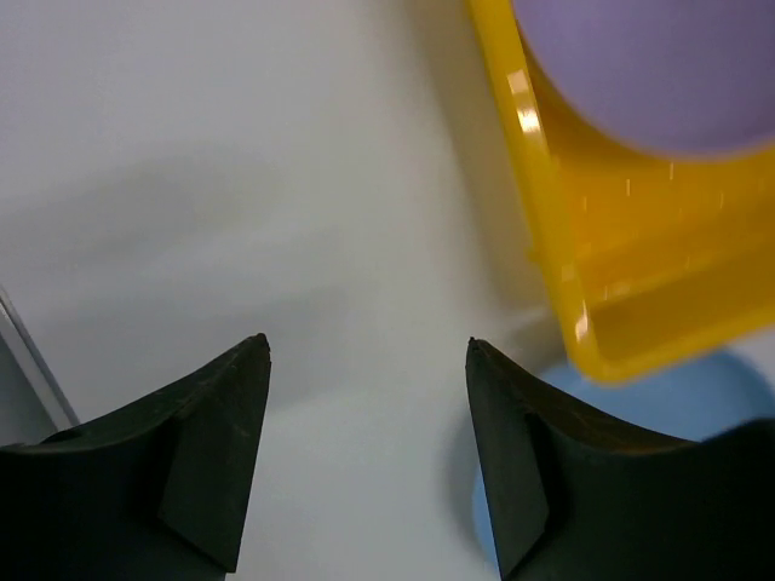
<question>lateral delta fingertips to the blue plate located at (678,387)
I need it in m. Roughly is fine.</question>
<answer>right: 0.18 metres</answer>
<question>How far is the fingertip position from the bin located at (570,242)? I need it in m. Roughly is fine.</question>
<answer>0.11 metres</answer>
<question>how far away is the blue plate located at (678,387) from the camera in this shot
I need it in m. Roughly is fine.</question>
<answer>0.29 metres</answer>
